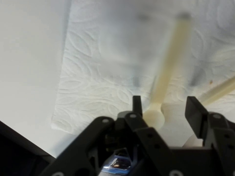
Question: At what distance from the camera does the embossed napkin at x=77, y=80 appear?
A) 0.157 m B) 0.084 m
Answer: A

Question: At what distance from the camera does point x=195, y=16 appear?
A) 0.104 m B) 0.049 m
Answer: A

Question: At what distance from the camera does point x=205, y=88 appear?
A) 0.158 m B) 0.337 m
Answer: A

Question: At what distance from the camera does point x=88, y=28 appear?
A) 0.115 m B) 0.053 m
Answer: A

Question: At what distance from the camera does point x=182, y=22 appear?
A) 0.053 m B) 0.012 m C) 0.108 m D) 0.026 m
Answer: C

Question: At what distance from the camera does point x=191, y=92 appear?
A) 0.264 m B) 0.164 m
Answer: B

